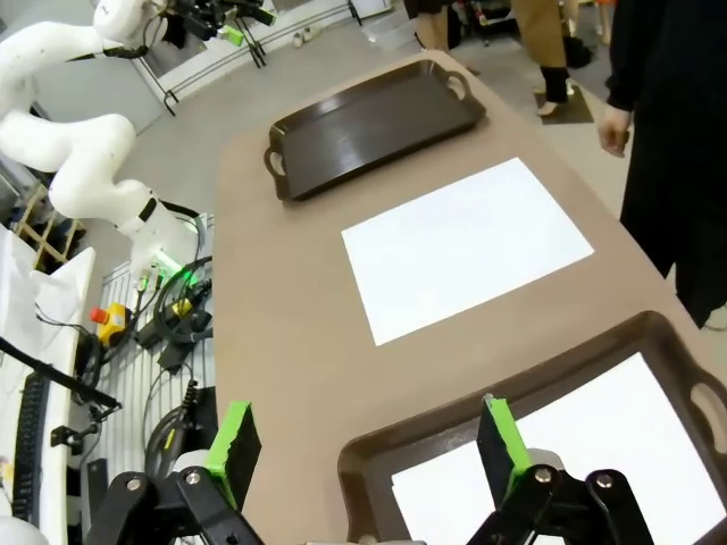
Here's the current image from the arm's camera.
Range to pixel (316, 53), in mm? Pixel (316, 53) sits about 3310 mm away.
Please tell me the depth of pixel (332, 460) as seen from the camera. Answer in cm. The depth is 44.0 cm.
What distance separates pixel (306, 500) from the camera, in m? About 0.423 m.
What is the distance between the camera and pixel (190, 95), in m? 3.921 m or so.
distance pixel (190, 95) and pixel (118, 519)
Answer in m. Around 4.800 m.
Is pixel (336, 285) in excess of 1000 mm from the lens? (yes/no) No.
